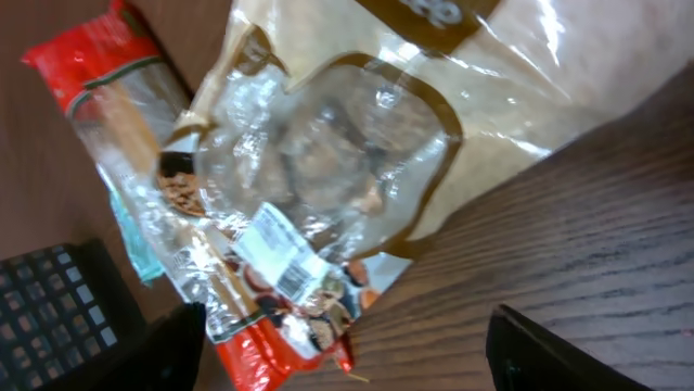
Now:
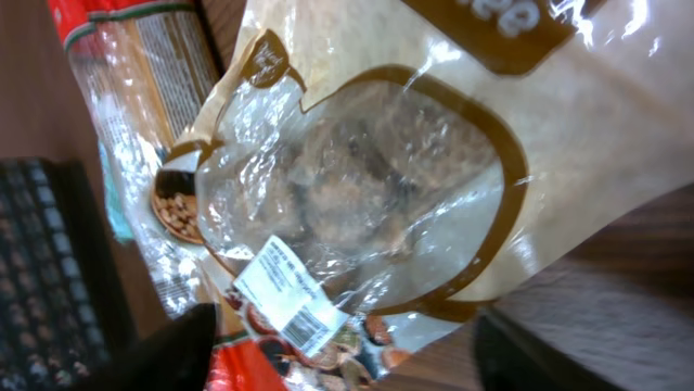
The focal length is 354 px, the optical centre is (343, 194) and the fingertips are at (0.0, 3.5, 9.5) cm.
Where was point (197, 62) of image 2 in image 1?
[174, 98]
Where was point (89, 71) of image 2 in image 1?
[90, 129]
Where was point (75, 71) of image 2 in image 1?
[80, 134]
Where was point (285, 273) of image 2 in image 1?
[277, 233]
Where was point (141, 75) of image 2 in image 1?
[132, 119]
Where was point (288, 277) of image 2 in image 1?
[280, 236]
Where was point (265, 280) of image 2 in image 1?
[259, 241]
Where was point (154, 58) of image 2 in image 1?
[139, 104]
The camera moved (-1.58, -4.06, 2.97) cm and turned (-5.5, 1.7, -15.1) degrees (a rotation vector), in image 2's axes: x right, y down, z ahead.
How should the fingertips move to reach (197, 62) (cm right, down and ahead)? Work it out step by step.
Same point in image 1: (174, 98)
Lens distortion: small
With the camera's turn undone = (174, 98) rotated by (5.5, -1.7, 15.1) degrees = (192, 14)
Parallax in y = 14 − 62 = -48 px
Pixels from centre = 14 − 194 = -180 px
Depth = (focal length × move down − pixels from centre × move ahead) ÷ parallax = (354 × (-4.06) − (-180) × 2.97) ÷ (-48) = (-1437.24 − (-534.6)) ÷ (-48) = -902.64 ÷ (-48) = 18.8 cm
Right of the camera = (x − centre x) × depth ÷ focal length = (197 − 343) × 18.8 ÷ 354 = -7.8 cm
Down from the camera = (y − centre y) × depth ÷ focal length = (62 − 194) × 18.8 ÷ 354 = -7.0 cm
From the fingertips = (right, down, depth) − fingertips = (-7.8, -7.0, 18.8) − (0.0, 3.5, 9.5) = (-7.8, -10.5, 9.3) cm
Between the fingers? no
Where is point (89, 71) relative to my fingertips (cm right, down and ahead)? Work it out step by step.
Same point in image 1: (90, 129)
Lens distortion: small
With the camera's turn undone = (90, 129) rotated by (5.5, -1.7, 15.1) degrees = (97, 22)
Parallax in y = 22 − 71 = -49 px
Pixels from centre = 22 − 194 = -172 px
Depth = (focal length × move down − pixels from centre × move ahead) ÷ parallax = (354 × (-4.06) − (-172) × 2.97) ÷ (-49) = (-1437.24 − (-510.84)) ÷ (-49) = -926.4 ÷ (-49) = 18.9 cm
Right of the camera ≈ -13.8 cm
Down from the camera ≈ -6.7 cm
From the fingertips = (right, down, depth) − fingertips = (-13.8, -6.7, 18.9) − (0.0, 3.5, 9.5) = (-13.8, -10.2, 9.4) cm
Between the fingers? no
